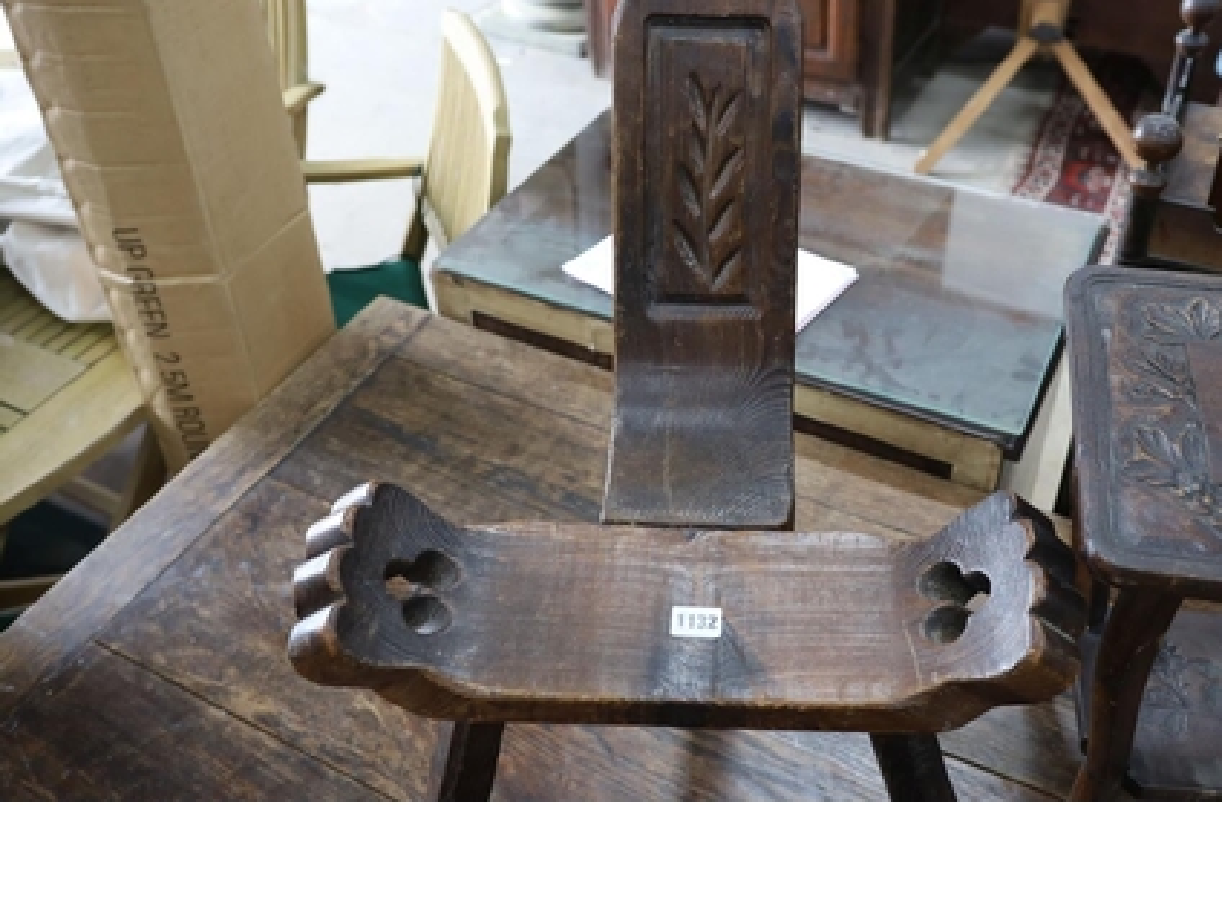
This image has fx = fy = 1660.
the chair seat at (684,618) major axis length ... 0.51 metres
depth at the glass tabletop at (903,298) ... 1.64 metres
